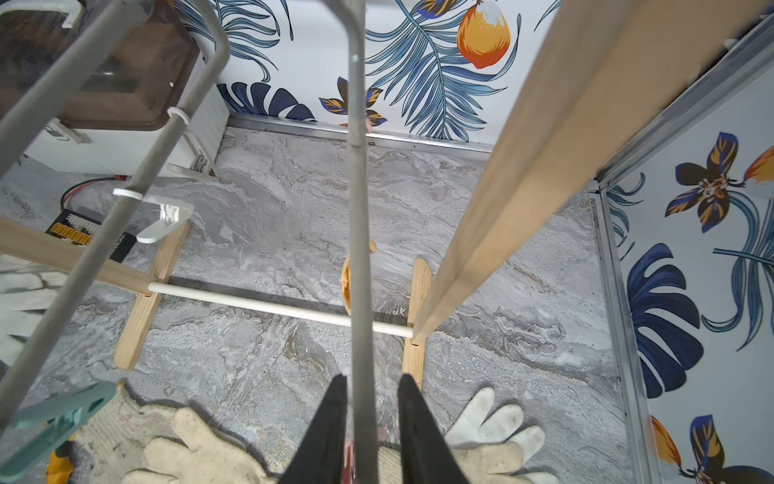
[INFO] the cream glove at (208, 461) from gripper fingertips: 39.7 centimetres
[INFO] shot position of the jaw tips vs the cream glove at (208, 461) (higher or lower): higher
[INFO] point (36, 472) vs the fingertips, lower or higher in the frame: lower
